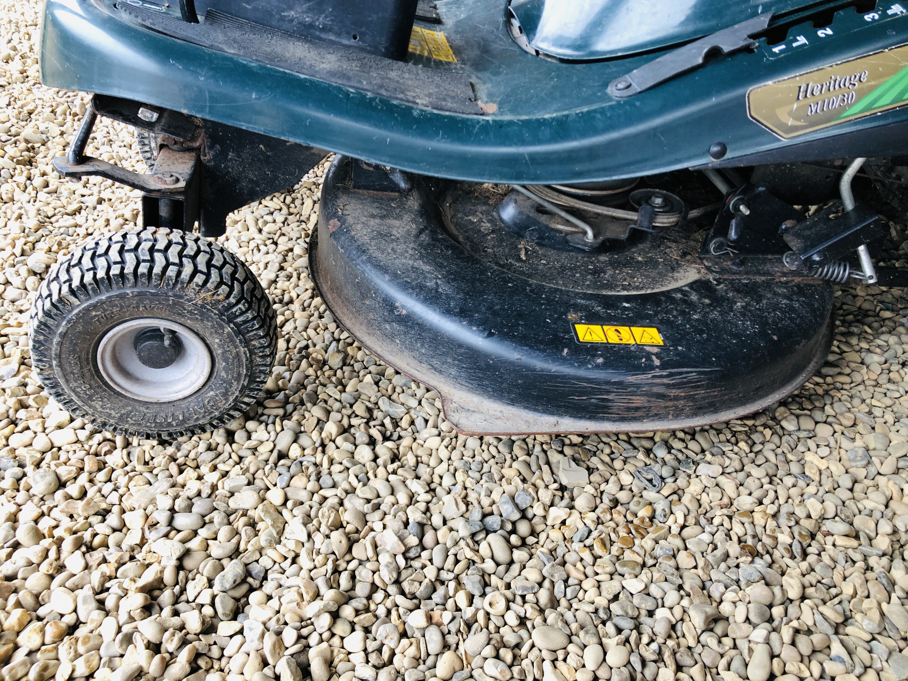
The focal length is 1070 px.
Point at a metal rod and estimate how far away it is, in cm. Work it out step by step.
Location: (850, 207)
Edges: (852, 161), (869, 282)
Apparent size = sqrt((869 - 852)**2 + (282 - 161)**2) = 122 px
Actual size ~ 15.6 cm
Depth = focal length * actual size / apparent size = 1070 * 15.6 / 122 = 136.8 cm
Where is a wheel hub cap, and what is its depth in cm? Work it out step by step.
Location: (153, 359)
Edges: (97, 354), (212, 367)
Apparent size = sqrt((212 - 97)**2 + (367 - 354)**2) = 116 px
Actual size ~ 14.2 cm
Depth = focal length * actual size / apparent size = 1070 * 14.2 / 116 = 131.0 cm
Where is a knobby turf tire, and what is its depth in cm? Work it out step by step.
Location: (157, 295)
Edges: (30, 321), (275, 335)
Apparent size = sqrt((275 - 30)**2 + (335 - 321)**2) = 245 px
Actual size ~ 28.8 cm
Depth = focal length * actual size / apparent size = 1070 * 28.8 / 245 = 125.8 cm
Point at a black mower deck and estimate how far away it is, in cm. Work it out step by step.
Location: (554, 317)
Edges: (310, 259), (812, 371)
Apparent size = sqrt((812 - 310)**2 + (371 - 259)**2) = 514 px
Actual size ~ 63.4 cm
Depth = focal length * actual size / apparent size = 1070 * 63.4 / 514 = 132.0 cm
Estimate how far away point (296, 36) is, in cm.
127.4
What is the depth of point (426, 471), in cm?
137.5
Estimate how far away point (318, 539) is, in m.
1.28
